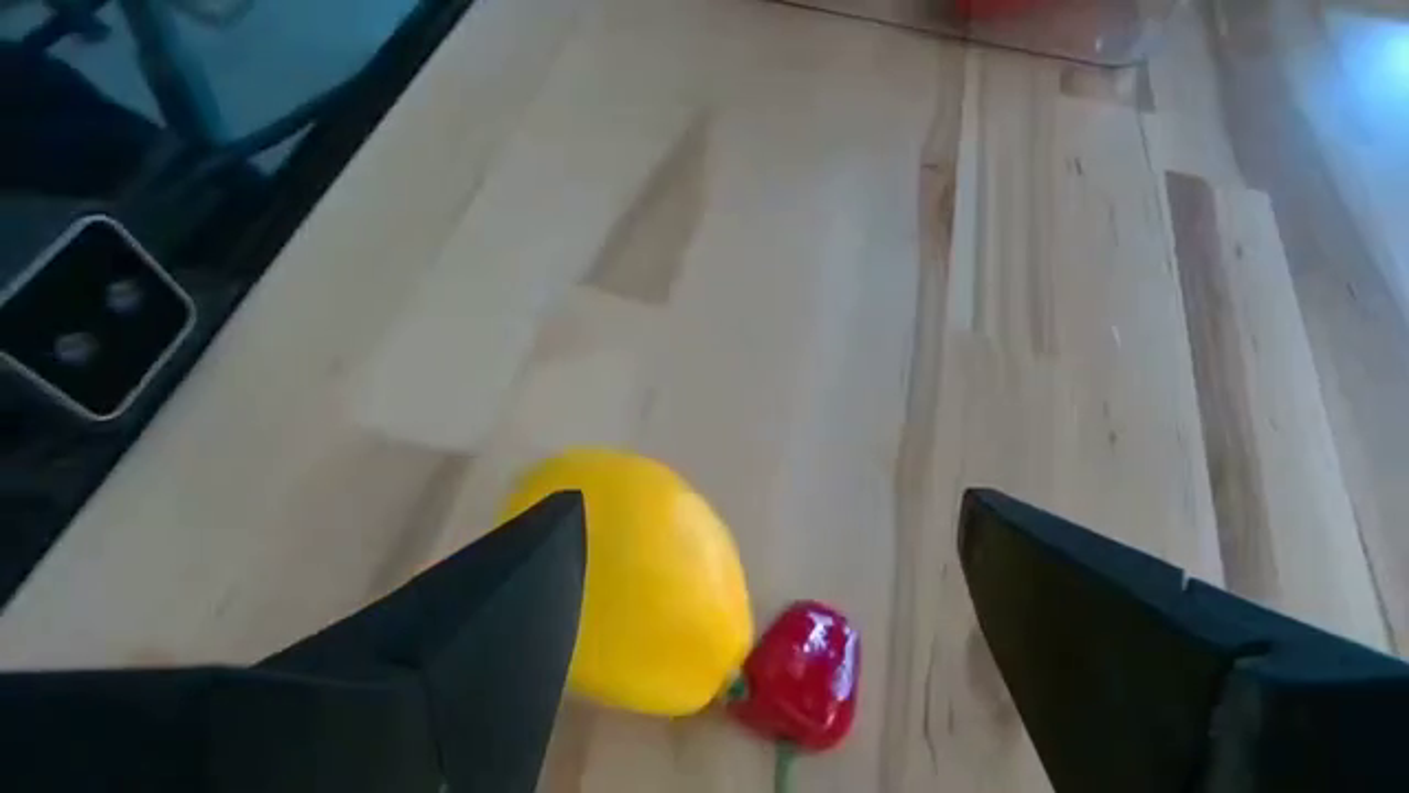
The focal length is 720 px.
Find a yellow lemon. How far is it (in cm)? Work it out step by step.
Position in the image: (668, 620)
Opposite edges: (589, 449), (688, 711)
Size in the image = sqrt((688 - 589)**2 + (711 - 449)**2) = 280 px
Real size ~ 6.1 cm
Distance = focal length * real size / size in the image = 720 * 6.1 / 280 = 15.7 cm
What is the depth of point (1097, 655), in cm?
7.4
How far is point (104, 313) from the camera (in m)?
0.187
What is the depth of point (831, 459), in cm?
21.6
